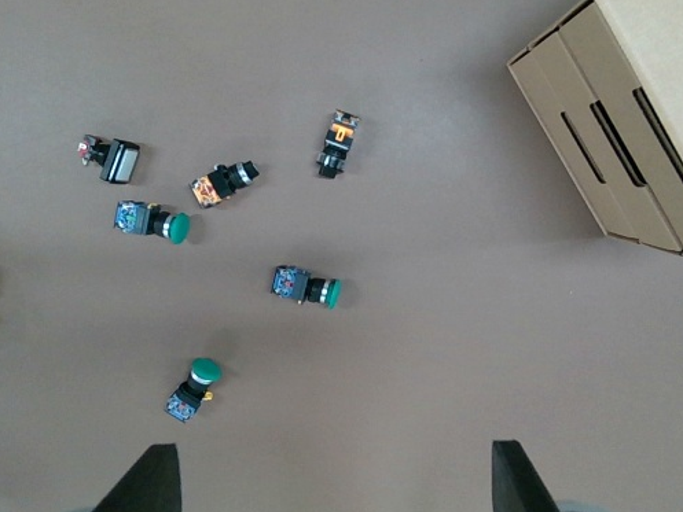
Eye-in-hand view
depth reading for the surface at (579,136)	53.9 cm.
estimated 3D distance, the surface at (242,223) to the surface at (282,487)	35.8 cm.
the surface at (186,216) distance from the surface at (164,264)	7.5 cm.
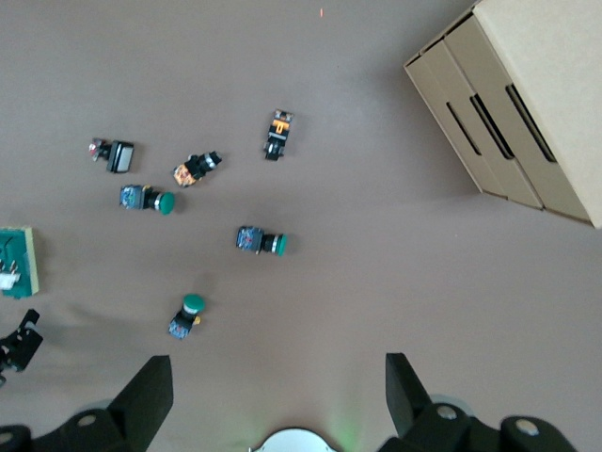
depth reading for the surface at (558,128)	33.2 cm.
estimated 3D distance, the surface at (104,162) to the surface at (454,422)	64.5 cm.
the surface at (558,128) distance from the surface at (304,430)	65.8 cm.
